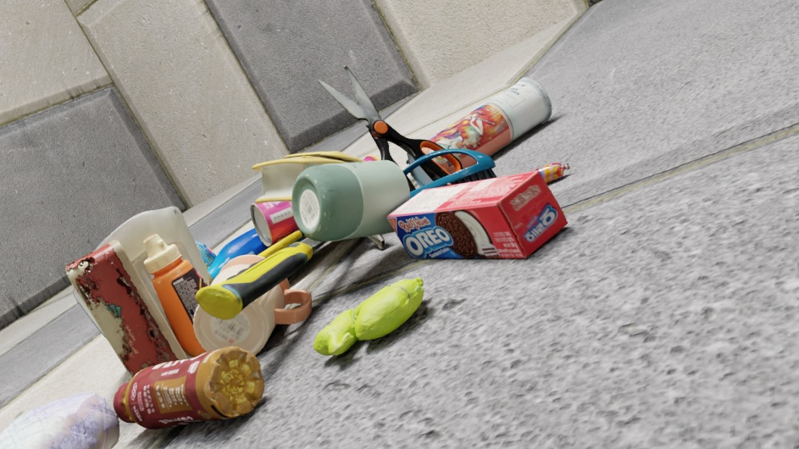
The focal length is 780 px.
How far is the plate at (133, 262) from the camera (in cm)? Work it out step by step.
Endpoints: (99, 244), (171, 334)
Actual size ≈ 14.6 cm
Apparent size = √((171 - 99)² + (334 - 244)²) = 115 px
Depth = focal length · actual size / apparent size = 780 · 14.6 / 115 = 99.0 cm
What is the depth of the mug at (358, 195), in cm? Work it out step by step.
Endpoints: (291, 204), (409, 197)
Actual size ≈ 13.0 cm
Apparent size = √((409 - 291)² + (204 - 197)²) = 118 px
Depth = focal length · actual size / apparent size = 780 · 13.0 / 118 = 85.9 cm
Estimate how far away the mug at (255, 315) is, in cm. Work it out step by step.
Endpoints: (261, 257), (199, 342)
Actual size ≈ 11.2 cm
Apparent size = √((261 - 199)² + (342 - 257)²) = 105 px
Depth = focal length · actual size / apparent size = 780 · 11.2 / 105 = 83.2 cm
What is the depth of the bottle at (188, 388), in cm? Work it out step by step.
Endpoints: (114, 410), (262, 373)
Actual size ≈ 13.5 cm
Apparent size = √((262 - 114)² + (410 - 373)²) = 153 px
Depth = focal length · actual size / apparent size = 780 · 13.5 / 153 = 68.8 cm
